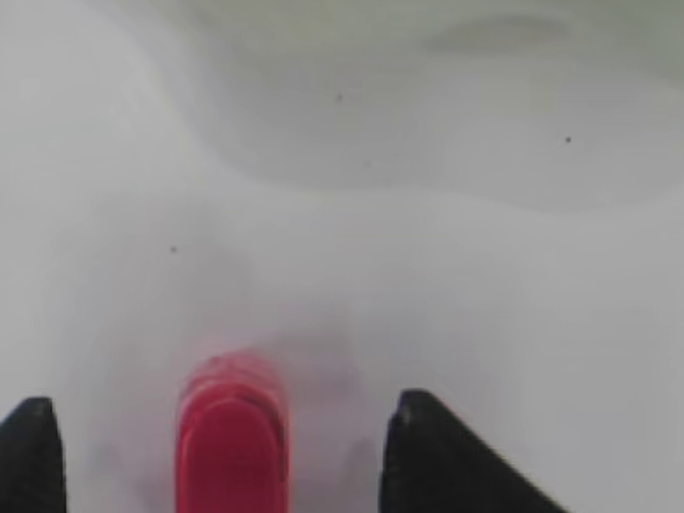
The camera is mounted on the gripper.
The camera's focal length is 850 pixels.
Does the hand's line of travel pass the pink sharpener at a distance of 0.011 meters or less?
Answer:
No
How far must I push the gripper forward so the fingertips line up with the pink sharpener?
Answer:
0.011 meters
